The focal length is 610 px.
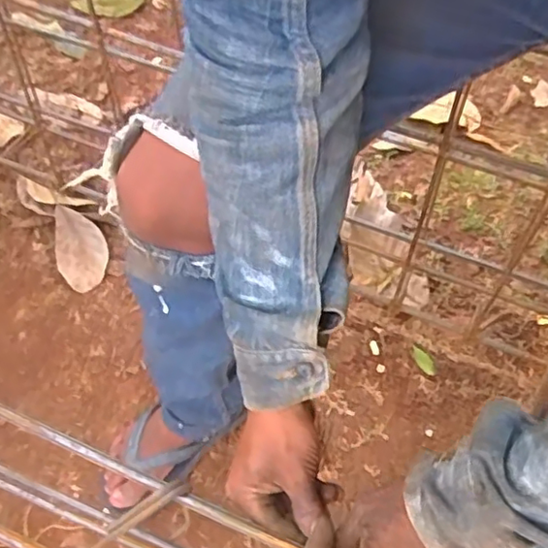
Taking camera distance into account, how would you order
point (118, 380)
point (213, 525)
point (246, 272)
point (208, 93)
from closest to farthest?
point (208, 93)
point (246, 272)
point (213, 525)
point (118, 380)

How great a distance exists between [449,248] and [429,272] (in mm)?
62

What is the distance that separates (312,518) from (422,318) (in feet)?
1.816

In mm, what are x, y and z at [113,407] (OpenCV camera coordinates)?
(-225, 190, 828)

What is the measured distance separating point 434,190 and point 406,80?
0.666 meters

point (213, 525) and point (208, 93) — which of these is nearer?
point (208, 93)

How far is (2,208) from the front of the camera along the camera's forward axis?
3.338 feet

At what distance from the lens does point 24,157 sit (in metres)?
1.068

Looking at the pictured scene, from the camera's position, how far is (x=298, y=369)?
1.347 feet

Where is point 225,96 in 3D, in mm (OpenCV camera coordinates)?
(-27, -93, 355)

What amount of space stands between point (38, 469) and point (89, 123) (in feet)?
2.093

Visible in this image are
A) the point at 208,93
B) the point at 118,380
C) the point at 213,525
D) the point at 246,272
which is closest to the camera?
the point at 208,93

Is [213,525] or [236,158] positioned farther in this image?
[213,525]

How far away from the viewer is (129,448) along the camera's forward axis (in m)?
0.753

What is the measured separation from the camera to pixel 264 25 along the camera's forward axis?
13.11 inches

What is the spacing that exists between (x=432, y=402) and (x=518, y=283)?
26.5 cm

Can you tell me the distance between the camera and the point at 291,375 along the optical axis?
0.410 m

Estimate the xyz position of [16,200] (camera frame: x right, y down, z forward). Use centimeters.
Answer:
(-42.0, -11.2, 102.2)

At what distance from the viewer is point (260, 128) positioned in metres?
0.358

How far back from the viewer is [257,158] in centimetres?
36.7

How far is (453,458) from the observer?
36.1 cm

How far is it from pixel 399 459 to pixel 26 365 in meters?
0.545

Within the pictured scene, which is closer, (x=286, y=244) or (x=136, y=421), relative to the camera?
(x=286, y=244)
